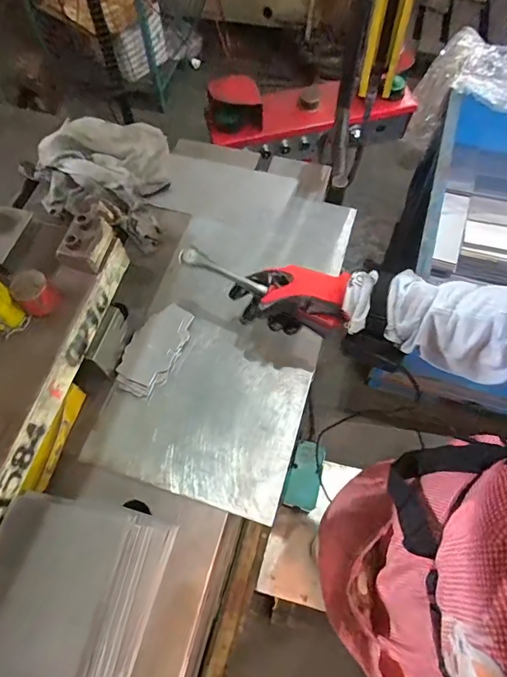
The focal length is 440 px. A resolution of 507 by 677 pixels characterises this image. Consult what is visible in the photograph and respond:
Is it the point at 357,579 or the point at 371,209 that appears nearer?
the point at 357,579

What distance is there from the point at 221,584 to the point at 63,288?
102.0 cm

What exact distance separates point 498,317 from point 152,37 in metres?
2.379

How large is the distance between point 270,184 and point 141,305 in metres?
0.308

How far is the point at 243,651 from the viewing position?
3.879 feet

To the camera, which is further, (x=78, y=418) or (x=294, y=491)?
(x=294, y=491)

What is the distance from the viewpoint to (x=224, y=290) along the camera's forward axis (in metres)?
0.644

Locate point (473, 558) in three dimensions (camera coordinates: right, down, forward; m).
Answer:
(0.127, 0.127, 0.251)

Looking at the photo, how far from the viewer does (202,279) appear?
2.112ft

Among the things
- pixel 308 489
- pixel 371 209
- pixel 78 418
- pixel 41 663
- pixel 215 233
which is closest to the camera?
pixel 41 663

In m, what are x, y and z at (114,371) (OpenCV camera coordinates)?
(-0.190, 0.044, 0.594)

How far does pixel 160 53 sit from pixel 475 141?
1641 millimetres

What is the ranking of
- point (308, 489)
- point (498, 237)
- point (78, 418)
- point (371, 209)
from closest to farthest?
point (78, 418) < point (308, 489) < point (498, 237) < point (371, 209)

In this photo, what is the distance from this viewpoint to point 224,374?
0.606m

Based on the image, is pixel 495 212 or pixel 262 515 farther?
pixel 495 212

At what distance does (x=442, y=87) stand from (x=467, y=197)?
0.360 meters

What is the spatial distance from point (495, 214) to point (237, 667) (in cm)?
160.1

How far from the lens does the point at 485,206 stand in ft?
4.938

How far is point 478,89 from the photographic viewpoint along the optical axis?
4.546 feet

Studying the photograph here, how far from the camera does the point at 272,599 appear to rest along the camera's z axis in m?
1.218

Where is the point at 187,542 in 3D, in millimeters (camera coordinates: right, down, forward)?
(-153, 472, 1008)

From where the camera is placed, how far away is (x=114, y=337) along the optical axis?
0.574 metres

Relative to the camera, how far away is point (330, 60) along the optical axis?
7.795 feet
